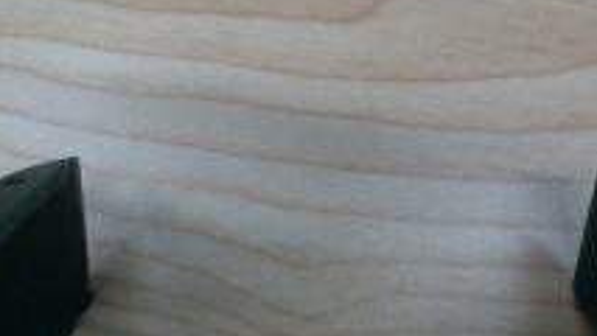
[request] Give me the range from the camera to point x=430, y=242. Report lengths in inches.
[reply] 4.2
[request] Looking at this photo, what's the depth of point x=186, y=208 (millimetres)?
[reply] 107
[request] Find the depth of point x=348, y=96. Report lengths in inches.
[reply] 4.7
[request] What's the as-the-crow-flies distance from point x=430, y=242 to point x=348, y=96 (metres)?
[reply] 0.032
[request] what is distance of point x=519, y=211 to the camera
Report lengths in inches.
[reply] 4.3
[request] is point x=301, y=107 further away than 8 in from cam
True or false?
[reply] False.
